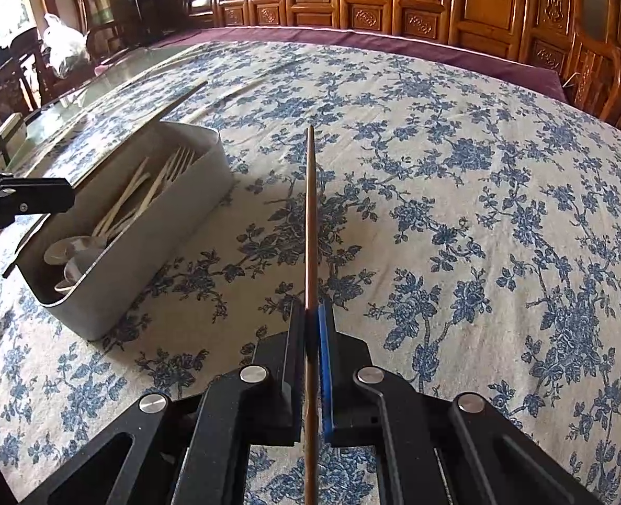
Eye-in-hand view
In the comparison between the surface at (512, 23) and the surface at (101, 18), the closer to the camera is the surface at (512, 23).
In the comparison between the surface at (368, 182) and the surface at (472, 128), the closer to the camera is the surface at (368, 182).
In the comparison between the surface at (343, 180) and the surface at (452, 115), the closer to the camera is the surface at (343, 180).
